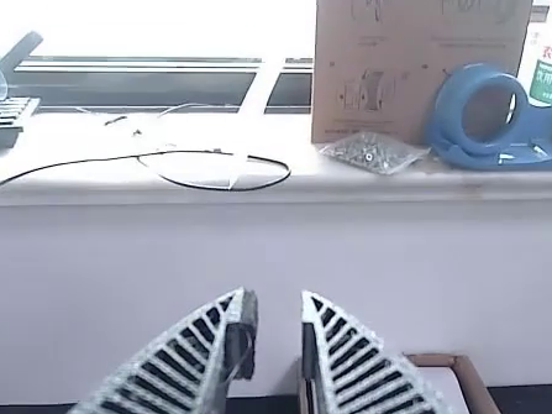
Looking through the camera, the surface at (422, 407) is about 3.6 inches away.
distance from the surface at (224, 92) to the surface at (192, 8) is roughly 3.9 inches
Of the surface at (224, 92) and the surface at (408, 372), the more distant from the viewpoint is the surface at (224, 92).
